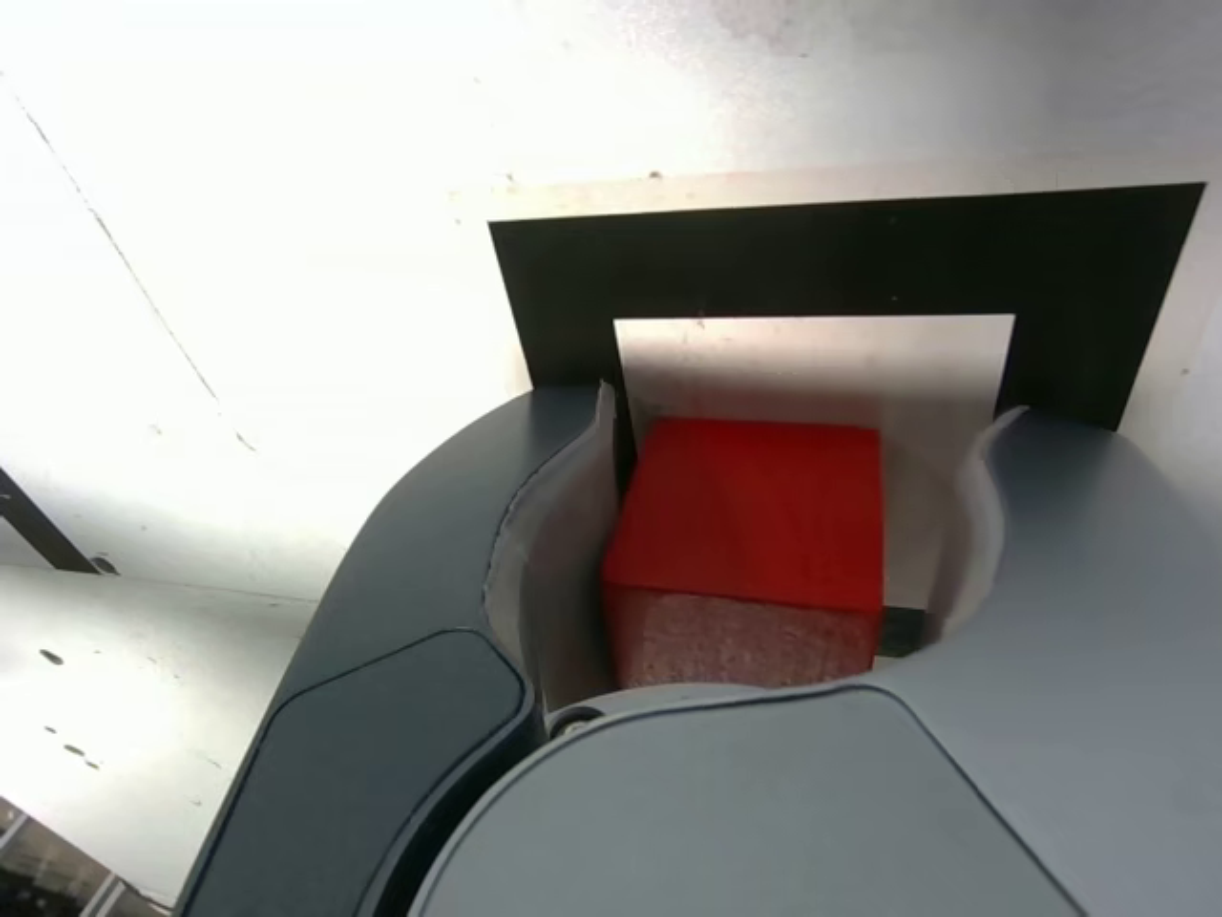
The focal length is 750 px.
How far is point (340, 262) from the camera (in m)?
0.133
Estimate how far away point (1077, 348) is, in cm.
11.0
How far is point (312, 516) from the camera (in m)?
0.188
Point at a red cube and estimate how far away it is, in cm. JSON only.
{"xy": [745, 558], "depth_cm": 11.0}
